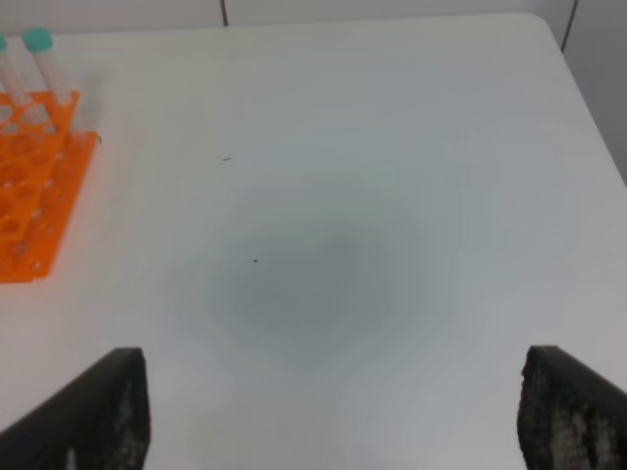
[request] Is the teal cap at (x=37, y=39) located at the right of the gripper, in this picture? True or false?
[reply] False
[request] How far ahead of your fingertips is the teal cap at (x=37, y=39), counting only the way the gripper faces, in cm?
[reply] 38.7
